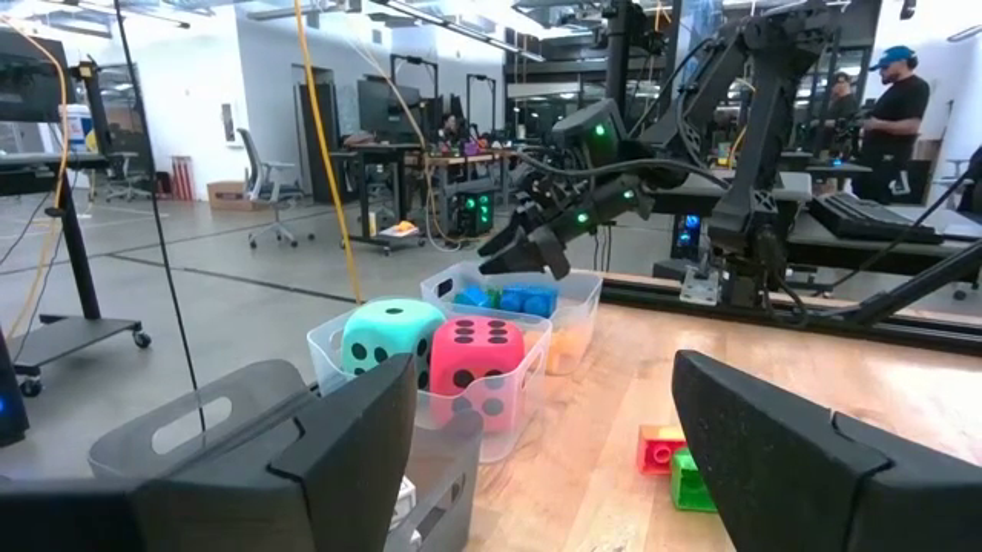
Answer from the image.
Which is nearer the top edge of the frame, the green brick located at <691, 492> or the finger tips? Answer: The finger tips.
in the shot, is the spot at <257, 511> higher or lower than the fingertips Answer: Lower.
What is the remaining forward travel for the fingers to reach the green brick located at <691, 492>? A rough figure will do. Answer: 18 centimetres.
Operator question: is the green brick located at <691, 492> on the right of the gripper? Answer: Yes.
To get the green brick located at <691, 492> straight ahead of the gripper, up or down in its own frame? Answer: Down.
